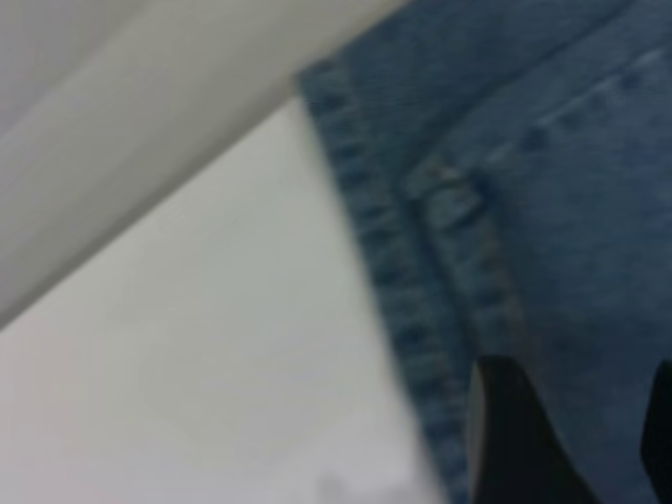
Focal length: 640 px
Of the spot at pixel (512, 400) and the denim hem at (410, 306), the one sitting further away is the denim hem at (410, 306).
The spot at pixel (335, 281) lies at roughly 23.4 cm from the camera.
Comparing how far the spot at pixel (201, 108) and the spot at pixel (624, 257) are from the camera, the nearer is the spot at pixel (624, 257).
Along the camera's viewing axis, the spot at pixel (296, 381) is 23.0 cm out.
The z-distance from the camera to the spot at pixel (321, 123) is 24.4 cm.
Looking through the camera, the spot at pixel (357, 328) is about 22.9 cm away.
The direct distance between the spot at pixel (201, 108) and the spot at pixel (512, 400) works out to 20.0 cm.
